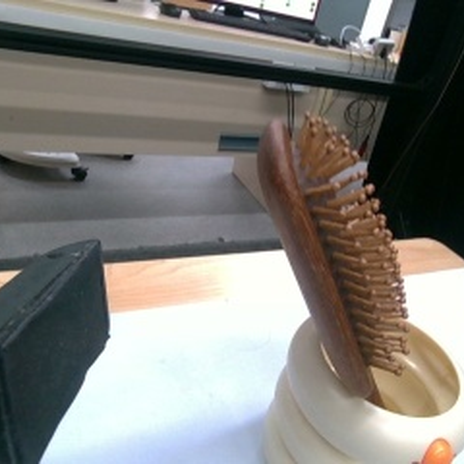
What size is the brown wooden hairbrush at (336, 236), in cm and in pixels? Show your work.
Real size ~ 10.3 cm
Endpoints: (298, 142), (390, 370)
Size in pixels = sqrt((390 - 298)**2 + (370 - 142)**2) = 246 px
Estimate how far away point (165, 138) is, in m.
1.402
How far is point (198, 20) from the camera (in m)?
1.372
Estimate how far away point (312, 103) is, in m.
1.528
